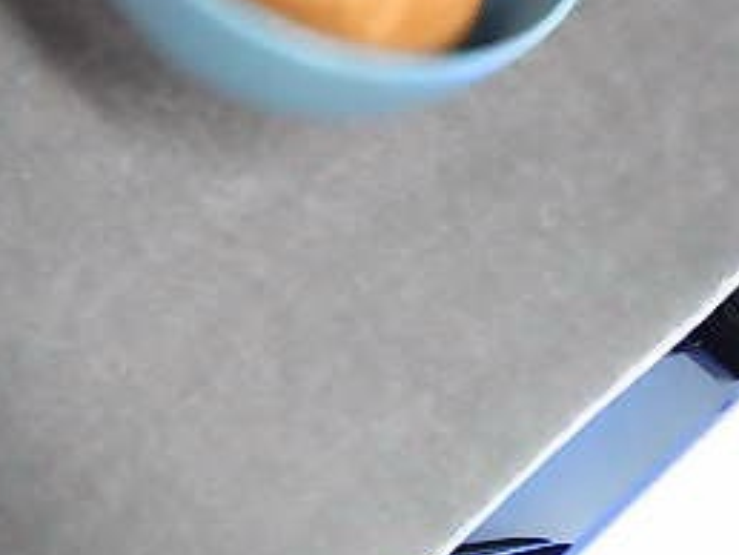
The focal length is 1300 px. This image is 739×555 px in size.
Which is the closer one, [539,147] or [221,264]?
[221,264]

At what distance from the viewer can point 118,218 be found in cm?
36.5

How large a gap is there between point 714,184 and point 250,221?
151mm

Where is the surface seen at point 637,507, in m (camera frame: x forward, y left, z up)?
(0.379, -0.078, -0.067)

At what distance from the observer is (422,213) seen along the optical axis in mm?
391

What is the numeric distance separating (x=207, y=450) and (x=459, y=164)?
120 mm

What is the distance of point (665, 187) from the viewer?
41.8 centimetres

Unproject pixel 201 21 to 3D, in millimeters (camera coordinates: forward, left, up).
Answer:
(302, 38, 58)

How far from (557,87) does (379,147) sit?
0.065m

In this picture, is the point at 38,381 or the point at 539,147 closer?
the point at 38,381

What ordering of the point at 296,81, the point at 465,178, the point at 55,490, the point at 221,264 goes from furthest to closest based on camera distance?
the point at 465,178 → the point at 221,264 → the point at 55,490 → the point at 296,81

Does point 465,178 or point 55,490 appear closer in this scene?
point 55,490

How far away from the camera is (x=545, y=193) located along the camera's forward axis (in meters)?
0.405

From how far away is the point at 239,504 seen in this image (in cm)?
34.4

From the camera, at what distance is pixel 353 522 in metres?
0.350

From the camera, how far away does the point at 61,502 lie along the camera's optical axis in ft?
1.090

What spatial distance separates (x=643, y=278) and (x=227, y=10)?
16.6 cm

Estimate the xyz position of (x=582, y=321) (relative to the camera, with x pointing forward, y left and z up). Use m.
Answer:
(0.391, -0.063, -0.013)

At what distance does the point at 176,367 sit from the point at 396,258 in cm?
7.4

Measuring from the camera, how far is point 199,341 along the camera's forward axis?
0.358 metres

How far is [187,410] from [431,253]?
3.47 inches

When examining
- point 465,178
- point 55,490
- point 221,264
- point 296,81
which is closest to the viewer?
point 296,81

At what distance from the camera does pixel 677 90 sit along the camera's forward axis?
0.433 metres
